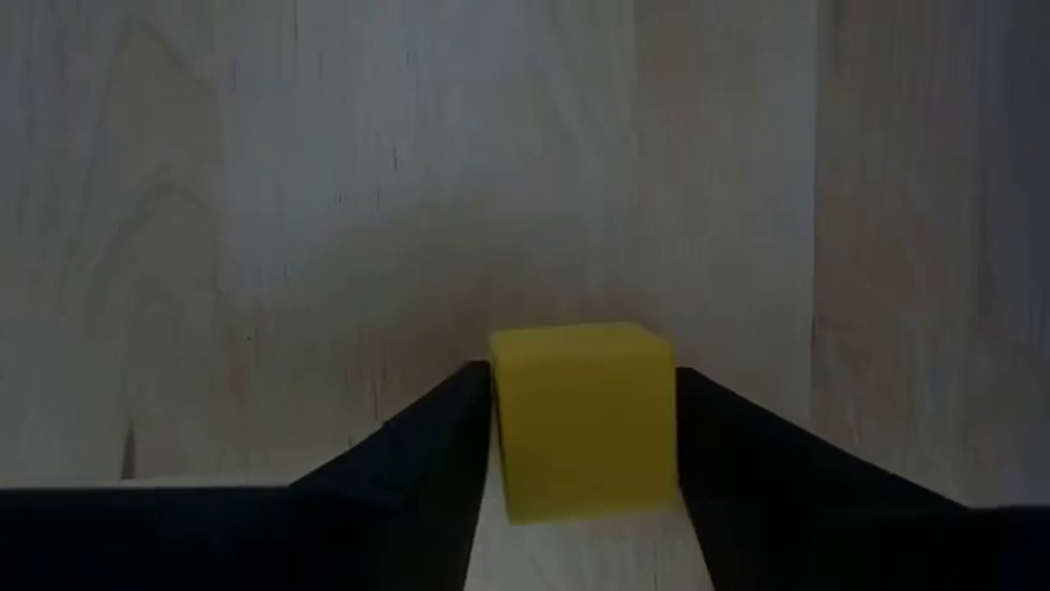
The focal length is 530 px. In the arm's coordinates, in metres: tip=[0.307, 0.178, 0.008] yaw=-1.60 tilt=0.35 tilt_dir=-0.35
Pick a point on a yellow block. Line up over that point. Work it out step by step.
Yellow block: at (584, 376)
Spot straight below the gripper: (580, 387)
Error right in the image ≈ -0.003 m
Error up in the image ≈ 0.006 m
Image right, in the arm's axes = (cos(yaw), sin(yaw)) = (cos(-1.60), sin(-1.60)) = (-0.029, -1.000)
Image up, in the arm's axes = (-sin(yaw), cos(yaw)) = (1.000, -0.029)
Move = error right * image right + error up * image up = -0.003 * (-0.029, -1.000) + 0.006 * (1.000, -0.029) = (0.006, 0.003) m
Target = tip + move = (0.307, 0.178) + (0.006, 0.003) = (0.313, 0.181) m
Distance to move = sqrt(0.006^2 + 0.003^2) = 0.007 m
Already lined up (within 0.02 m)? 0.007 < 0.02, so yes
